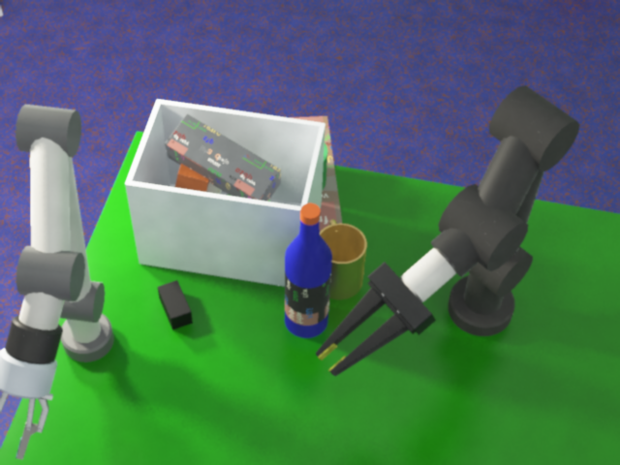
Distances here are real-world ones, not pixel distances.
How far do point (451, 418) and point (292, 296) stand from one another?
0.330m

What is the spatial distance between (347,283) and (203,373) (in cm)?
29.1

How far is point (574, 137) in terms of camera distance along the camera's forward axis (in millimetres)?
1499

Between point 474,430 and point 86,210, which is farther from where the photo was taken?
point 86,210

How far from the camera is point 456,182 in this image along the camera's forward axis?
10.633 feet

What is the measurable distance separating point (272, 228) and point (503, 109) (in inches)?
17.98

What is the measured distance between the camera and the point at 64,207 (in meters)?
1.400

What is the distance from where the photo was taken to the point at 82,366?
176.0cm

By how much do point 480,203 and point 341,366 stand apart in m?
0.302

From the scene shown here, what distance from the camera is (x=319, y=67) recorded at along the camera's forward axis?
3546 mm

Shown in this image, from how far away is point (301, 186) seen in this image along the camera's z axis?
1944 mm

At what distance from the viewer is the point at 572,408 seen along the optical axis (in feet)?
5.684

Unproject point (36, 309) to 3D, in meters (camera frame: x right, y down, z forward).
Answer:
(-0.357, 0.101, 1.366)

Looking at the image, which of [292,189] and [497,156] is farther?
[292,189]

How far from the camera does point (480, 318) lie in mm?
1797

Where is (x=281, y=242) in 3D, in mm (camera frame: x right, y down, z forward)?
(-48, 17, 1769)
